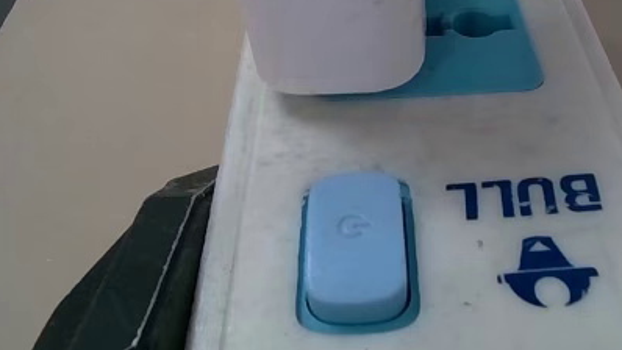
### The switch at (355,275): how wide, in centimeters?
1.1

### Give me the longest visible dimension of the switch at (355,275). Give it in centimeters.
1.7

